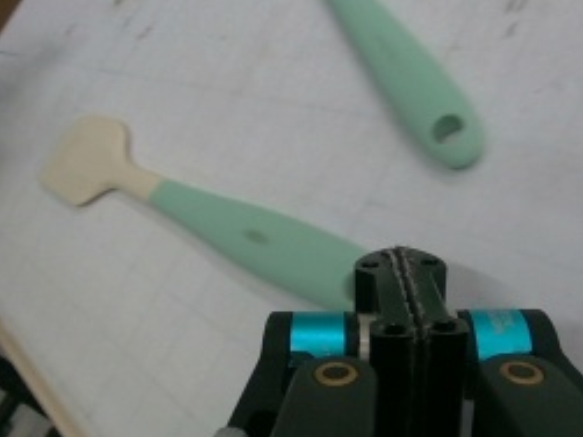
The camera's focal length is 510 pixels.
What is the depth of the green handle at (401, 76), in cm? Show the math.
Real span: about 1.5 cm
Edge pixels: (384, 90), (430, 56)
Apparent span = sqrt((430 - 384)^2 + (90 - 56)^2) = 57 px
Depth = focal length * real span / apparent span = 510 * 1.5 / 57 = 13.4 cm
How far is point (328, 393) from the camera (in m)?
0.065
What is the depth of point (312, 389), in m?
0.066
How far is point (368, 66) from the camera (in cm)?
14.8
